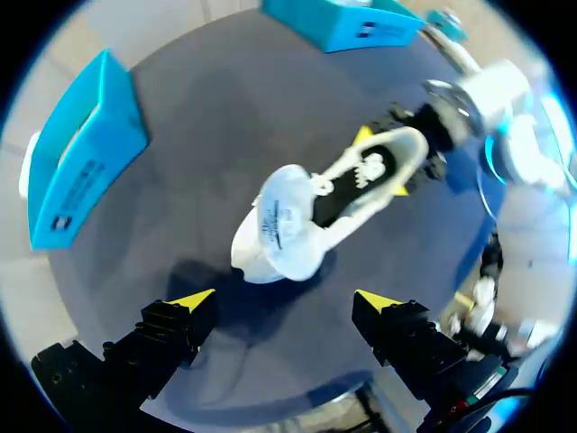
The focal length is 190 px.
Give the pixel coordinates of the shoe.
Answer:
(343, 194)

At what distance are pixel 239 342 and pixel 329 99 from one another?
0.451 m

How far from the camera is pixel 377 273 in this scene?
287 mm

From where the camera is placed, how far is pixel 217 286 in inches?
10.53

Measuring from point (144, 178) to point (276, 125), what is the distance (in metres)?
0.246

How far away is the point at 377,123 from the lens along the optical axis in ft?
0.760

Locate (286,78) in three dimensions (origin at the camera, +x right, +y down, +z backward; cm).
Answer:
(-0.1, -26.7, -28.4)

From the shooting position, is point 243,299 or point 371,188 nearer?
point 371,188

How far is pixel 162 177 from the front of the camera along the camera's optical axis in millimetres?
264

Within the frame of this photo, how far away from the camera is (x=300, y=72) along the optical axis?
0.939 ft

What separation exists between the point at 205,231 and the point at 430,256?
0.415 metres

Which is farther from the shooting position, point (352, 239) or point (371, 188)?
point (352, 239)

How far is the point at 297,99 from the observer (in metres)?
0.284

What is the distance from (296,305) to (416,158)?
270mm

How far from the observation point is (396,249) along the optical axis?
0.291 metres

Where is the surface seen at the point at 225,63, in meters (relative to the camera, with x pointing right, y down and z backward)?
(-0.124, -0.322, -0.276)

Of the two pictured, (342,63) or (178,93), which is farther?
(342,63)

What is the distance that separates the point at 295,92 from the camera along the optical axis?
11.18 inches
